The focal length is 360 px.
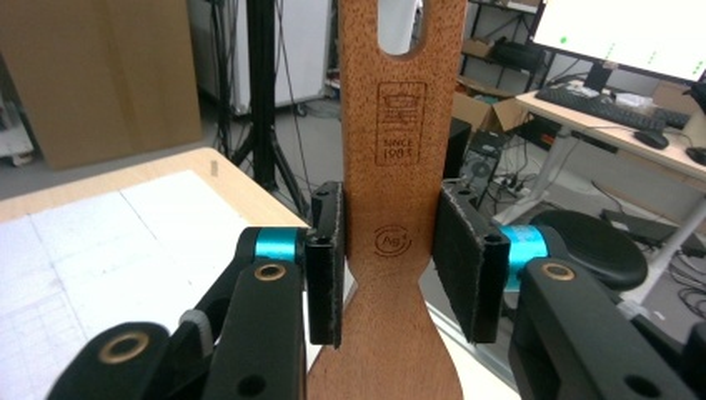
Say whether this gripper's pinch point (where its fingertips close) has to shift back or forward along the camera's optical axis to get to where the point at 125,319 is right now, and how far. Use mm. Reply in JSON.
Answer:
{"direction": "forward", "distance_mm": 330}

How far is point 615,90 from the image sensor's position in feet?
5.02

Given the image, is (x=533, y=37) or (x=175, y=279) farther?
(x=533, y=37)

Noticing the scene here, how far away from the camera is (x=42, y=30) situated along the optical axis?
1.47m

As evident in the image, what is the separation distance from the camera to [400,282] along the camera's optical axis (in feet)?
0.32

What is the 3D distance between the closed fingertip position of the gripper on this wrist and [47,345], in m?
0.48

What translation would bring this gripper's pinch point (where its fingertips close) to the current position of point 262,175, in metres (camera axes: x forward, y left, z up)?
(1.526, 0.417, 0.114)

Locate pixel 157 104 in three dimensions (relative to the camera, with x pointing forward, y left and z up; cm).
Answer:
(187.2, 101.5, 49.6)

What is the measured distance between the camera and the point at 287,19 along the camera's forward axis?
2.19 metres

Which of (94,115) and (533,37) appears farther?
(94,115)

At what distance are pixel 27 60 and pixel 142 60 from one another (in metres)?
0.42

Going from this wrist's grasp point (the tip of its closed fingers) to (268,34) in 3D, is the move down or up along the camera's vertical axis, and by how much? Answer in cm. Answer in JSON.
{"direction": "up", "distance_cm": 63.7}

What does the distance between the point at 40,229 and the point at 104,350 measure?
668mm

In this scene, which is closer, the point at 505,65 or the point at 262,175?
the point at 262,175

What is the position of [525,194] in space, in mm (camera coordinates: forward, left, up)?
(1946, -931, 29)

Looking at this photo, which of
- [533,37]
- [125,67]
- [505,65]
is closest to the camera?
[533,37]

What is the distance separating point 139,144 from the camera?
6.321 ft

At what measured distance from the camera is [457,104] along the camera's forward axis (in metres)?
2.46

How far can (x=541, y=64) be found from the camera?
96.32 inches

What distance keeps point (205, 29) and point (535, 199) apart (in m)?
2.10

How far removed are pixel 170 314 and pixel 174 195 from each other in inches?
10.50

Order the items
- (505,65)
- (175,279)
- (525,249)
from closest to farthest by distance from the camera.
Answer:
(525,249) < (175,279) < (505,65)

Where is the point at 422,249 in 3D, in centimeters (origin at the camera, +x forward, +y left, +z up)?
(9.8, -1.9, -1.3)

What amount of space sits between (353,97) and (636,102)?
5.680ft

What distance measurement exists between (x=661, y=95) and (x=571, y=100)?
2.059 feet

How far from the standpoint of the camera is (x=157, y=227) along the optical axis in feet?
1.91

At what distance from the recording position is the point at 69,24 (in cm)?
150.1
